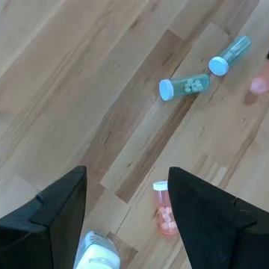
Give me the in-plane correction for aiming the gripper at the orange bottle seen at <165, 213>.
Right 0.059 m and down 0.137 m

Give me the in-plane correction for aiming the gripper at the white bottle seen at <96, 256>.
Left 0.023 m and down 0.128 m

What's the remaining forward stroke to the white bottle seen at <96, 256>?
Approx. 0.078 m

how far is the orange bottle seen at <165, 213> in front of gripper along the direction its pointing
Approx. 0.154 m

